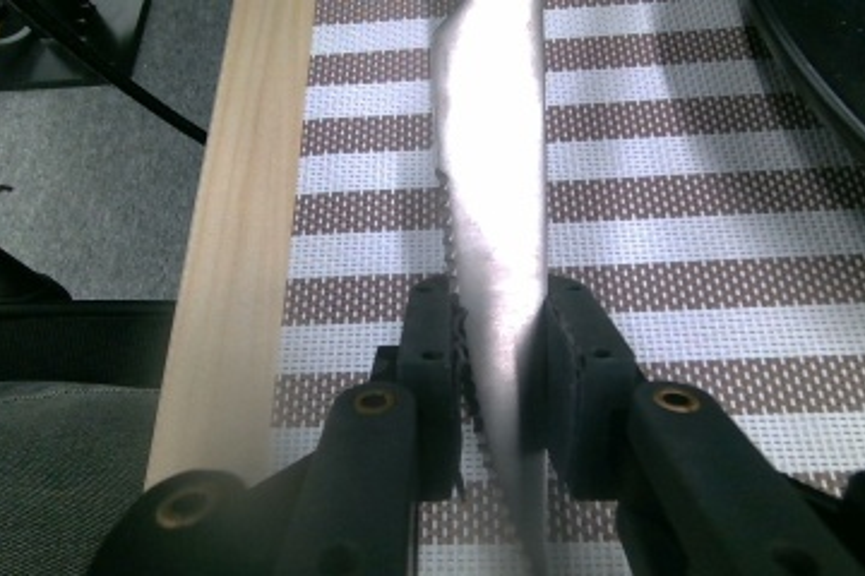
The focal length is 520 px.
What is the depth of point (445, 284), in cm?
9.4
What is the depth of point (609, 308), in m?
0.115
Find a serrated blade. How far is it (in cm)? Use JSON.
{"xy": [488, 39], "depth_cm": 9.4}
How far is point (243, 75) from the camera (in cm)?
14.6
